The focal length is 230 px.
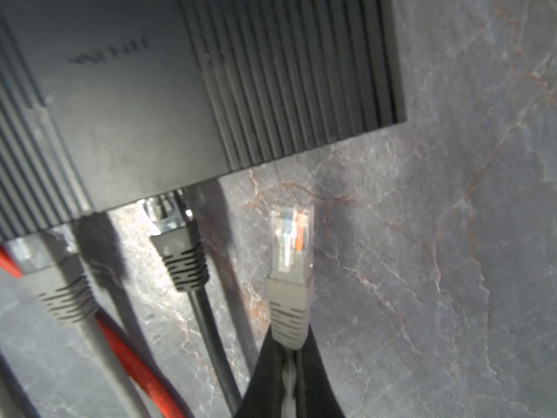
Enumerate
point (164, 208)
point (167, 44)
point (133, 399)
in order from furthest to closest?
1. point (133, 399)
2. point (164, 208)
3. point (167, 44)

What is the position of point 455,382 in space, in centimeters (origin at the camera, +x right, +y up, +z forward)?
(9.4, -8.6, 12.4)

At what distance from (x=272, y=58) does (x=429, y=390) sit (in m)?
0.16

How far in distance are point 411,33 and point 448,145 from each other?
42 mm

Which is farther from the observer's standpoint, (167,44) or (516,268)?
(516,268)

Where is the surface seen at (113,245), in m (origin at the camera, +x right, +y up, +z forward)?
(-0.065, -0.013, 0.096)

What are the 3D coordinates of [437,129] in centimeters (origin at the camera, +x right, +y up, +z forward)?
(6.3, 3.0, 9.0)

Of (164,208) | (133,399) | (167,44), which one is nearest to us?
(167,44)

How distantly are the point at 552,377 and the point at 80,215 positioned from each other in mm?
232

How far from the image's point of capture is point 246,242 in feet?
0.32

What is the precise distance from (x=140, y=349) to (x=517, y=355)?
188 millimetres

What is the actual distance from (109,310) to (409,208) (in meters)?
0.13

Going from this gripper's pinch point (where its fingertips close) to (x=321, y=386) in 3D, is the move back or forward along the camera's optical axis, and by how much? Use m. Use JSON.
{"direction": "back", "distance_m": 0.033}

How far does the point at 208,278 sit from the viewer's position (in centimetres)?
8.9

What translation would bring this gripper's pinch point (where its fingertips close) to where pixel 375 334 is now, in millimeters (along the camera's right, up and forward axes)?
(45, -9, 18)

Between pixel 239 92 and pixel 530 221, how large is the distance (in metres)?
0.14

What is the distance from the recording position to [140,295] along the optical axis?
10.2 cm

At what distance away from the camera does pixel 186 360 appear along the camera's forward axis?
0.365 ft

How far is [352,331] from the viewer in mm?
112

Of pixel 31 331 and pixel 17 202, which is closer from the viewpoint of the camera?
pixel 17 202

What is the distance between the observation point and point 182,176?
6.5 cm

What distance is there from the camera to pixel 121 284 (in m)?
0.10

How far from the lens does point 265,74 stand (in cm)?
6.0

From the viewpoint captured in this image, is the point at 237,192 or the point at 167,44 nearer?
the point at 167,44

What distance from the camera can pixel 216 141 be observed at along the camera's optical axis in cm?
6.3

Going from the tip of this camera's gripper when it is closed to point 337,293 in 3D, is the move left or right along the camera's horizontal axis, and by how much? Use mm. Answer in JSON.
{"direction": "right", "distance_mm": 24}

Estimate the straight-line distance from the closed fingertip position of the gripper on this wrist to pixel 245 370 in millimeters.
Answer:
35
